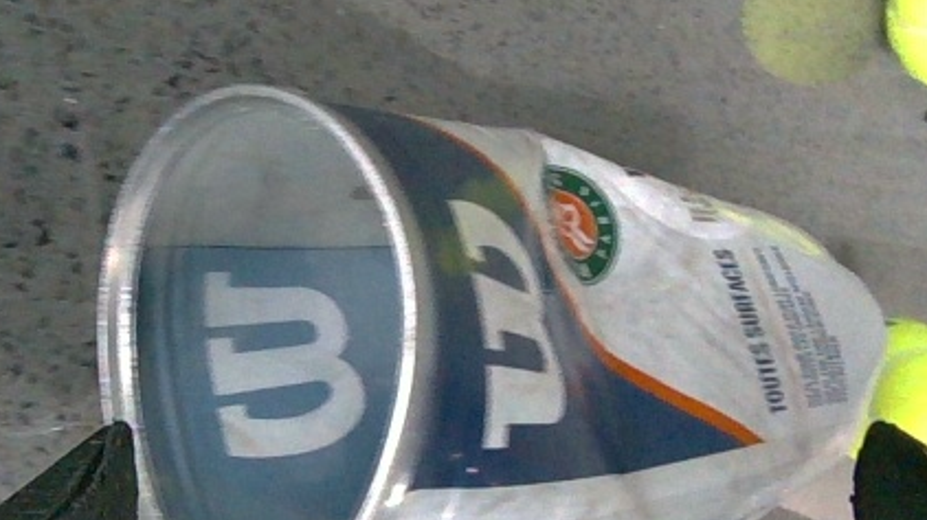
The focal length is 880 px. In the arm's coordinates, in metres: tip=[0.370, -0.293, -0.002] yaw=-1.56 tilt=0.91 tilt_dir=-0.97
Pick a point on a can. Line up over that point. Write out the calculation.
Can: pixel (429, 363)
Going straight down, the gripper lands at: (420, 445)
Error right in the image ~ 0.001 m
Error up in the image ~ 0.010 m
Image right, in the arm's axes = (cos(yaw), sin(yaw)) = (cos(-1.56), sin(-1.56)) = (0.011, -1.000)
Image up, in the arm's axes = (-sin(yaw), cos(yaw)) = (1.000, 0.011)
Move = error right * image right + error up * image up = 0.001 * (0.011, -1.000) + 0.010 * (1.000, 0.011) = (0.010, -0.001) m
Target = tip + move = (0.370, -0.293) + (0.010, -0.001) = (0.380, -0.294) m
Distance to move = sqrt(0.010**2 + (-0.001)**2) = 0.010 m
Lined up before the move (within 0.02 m)? 0.010 < 0.02, so yes
